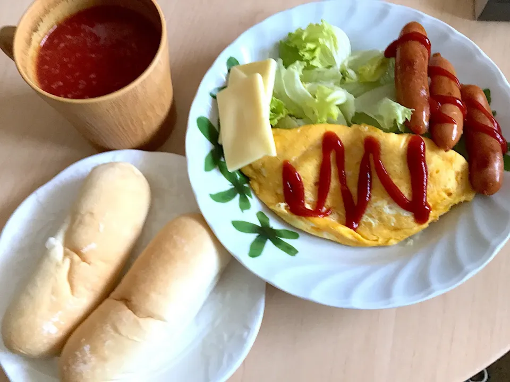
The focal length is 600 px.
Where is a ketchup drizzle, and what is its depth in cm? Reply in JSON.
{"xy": [363, 181], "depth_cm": 44.3}
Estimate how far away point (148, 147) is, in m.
0.469
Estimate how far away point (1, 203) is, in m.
0.458
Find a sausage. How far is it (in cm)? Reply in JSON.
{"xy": [413, 79], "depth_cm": 43.2}
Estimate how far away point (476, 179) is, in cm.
43.0
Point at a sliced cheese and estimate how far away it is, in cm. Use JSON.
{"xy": [245, 122], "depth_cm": 43.3}
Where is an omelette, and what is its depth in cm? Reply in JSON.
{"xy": [380, 202], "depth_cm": 44.2}
